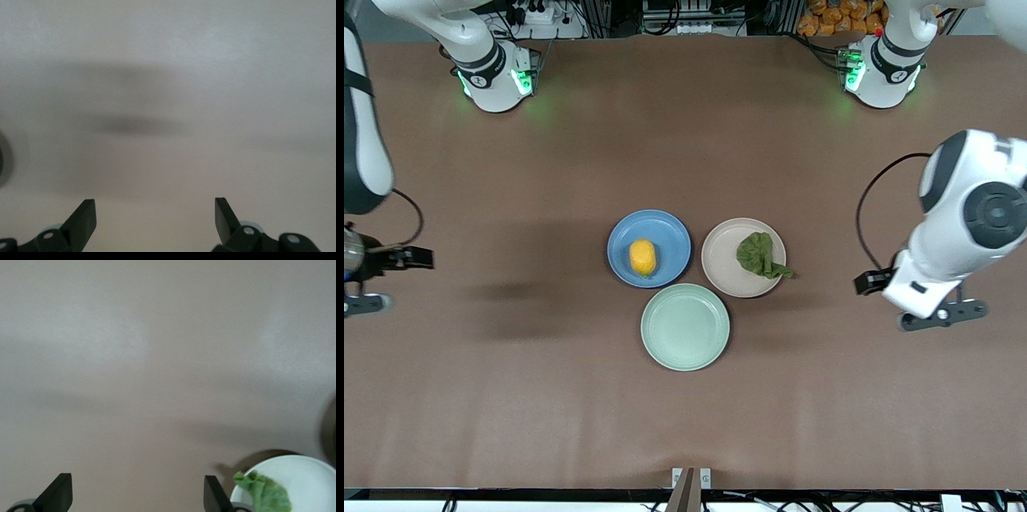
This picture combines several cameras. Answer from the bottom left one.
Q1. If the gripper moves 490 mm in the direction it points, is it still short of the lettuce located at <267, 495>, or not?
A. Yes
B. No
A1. B. No

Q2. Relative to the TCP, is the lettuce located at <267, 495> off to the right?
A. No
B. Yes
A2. B. Yes

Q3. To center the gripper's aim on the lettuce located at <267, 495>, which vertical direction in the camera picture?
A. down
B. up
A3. A. down

